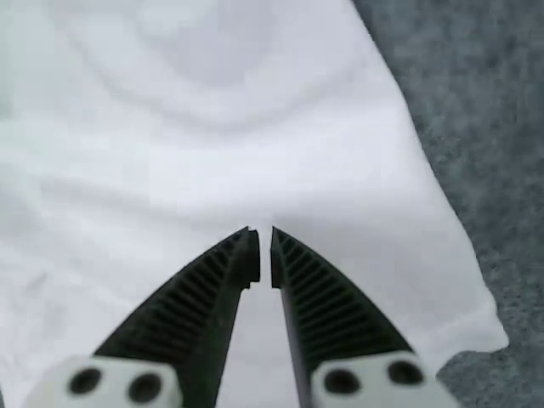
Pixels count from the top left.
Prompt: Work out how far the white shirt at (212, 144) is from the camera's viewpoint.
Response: 5.5 in

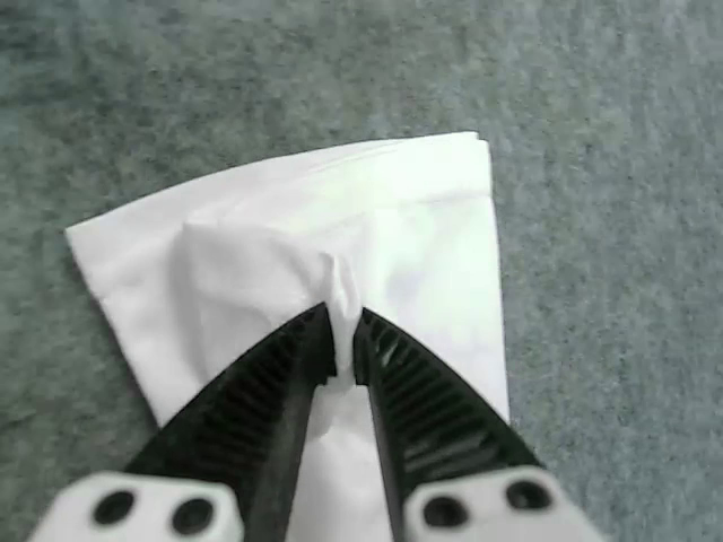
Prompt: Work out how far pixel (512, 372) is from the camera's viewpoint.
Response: 7.3 in

